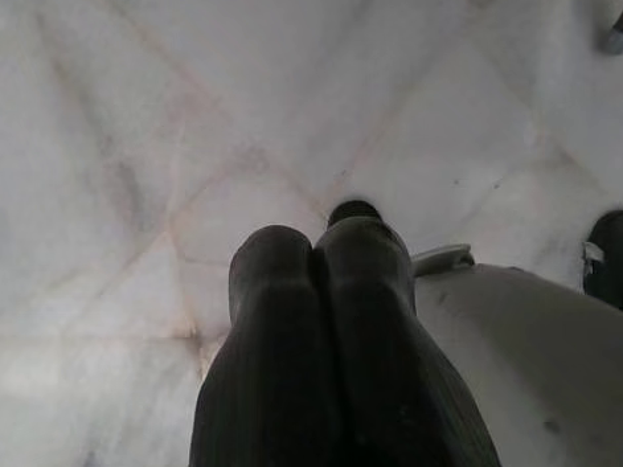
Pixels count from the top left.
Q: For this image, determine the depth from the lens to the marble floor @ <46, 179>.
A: Roughly 61.4 centimeters from the viewpoint.
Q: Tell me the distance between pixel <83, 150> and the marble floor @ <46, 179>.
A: About 5.7 centimeters apart.
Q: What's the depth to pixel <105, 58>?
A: Roughly 60.3 centimeters.
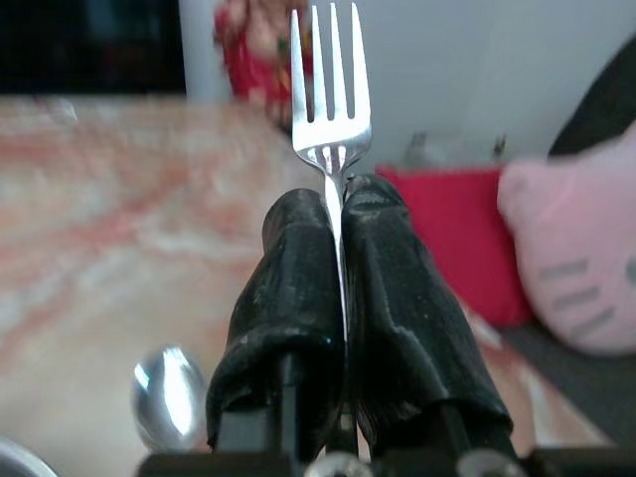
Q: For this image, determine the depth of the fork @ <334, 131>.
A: Roughly 11.3 centimeters from the viewpoint.
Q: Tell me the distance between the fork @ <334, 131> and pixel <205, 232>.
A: About 33.1 centimeters apart.
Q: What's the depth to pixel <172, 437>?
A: Roughly 22.0 centimeters.
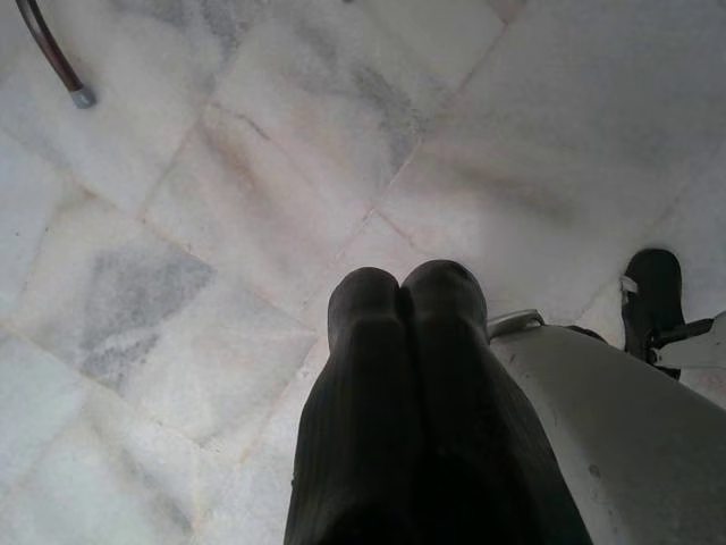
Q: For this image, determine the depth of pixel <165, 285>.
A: Roughly 66.8 centimeters from the viewpoint.
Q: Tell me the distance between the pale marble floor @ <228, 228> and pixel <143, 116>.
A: About 19.9 centimeters apart.
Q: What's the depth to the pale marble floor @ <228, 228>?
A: Roughly 65.1 centimeters.
